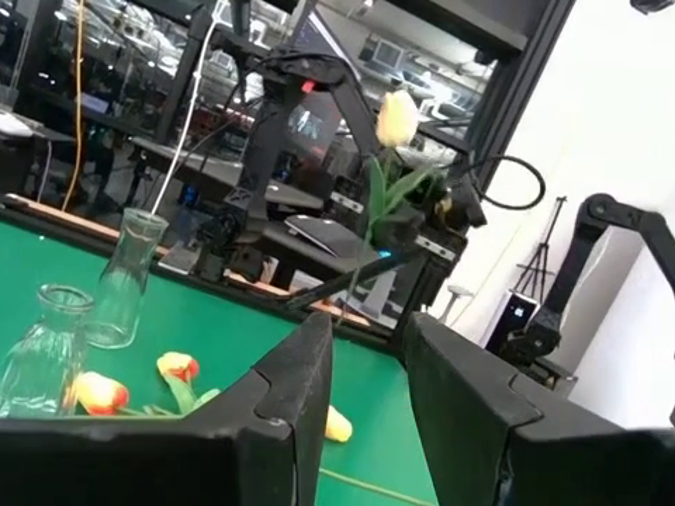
The spot at pixel (499, 250) closer than 20 feet to the lens? Yes or no? yes
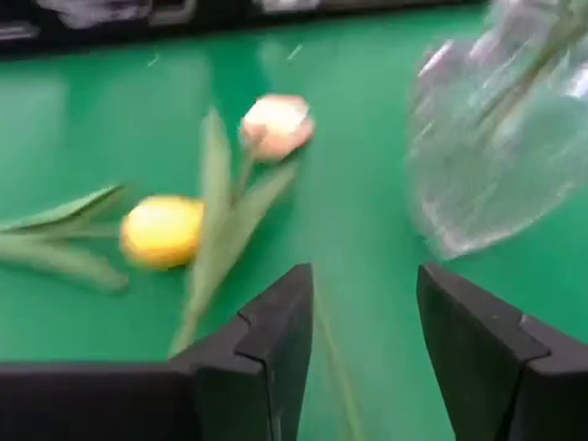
The spot at pixel (178, 349) closer than 0.7 feet to the lens? Yes or no? yes
